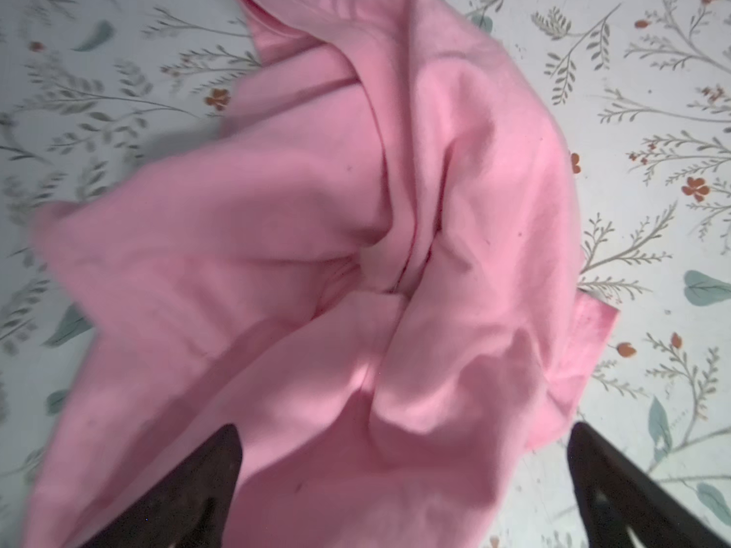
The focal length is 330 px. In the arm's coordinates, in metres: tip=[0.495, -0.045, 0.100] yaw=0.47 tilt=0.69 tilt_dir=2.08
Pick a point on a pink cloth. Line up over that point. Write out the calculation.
Pink cloth: at (391, 216)
Where the gripper would land: (404, 392)
Offset right in the image ≈ -0.006 m
Offset up in the image ≈ 0.084 m
Image right, in the arm's axes = (cos(yaw), sin(yaw)) = (cos(0.47), sin(0.47)) = (0.892, 0.453)
Image up, in the arm's axes = (-sin(yaw), cos(yaw)) = (-0.453, 0.892)
Move = offset right * image right + offset up * image up = -0.006 * (0.892, 0.453) + 0.084 * (-0.453, 0.892) = (-0.043, 0.072) m
Goal = tip + move = (0.495, -0.045) + (-0.043, 0.072) = (0.452, 0.027) m
Distance to move = sqrt((-0.043)^2 + 0.072^2) = 0.084 m
Lined up to begin with (within 0.02 m)? 0.084 >= 0.02, so no
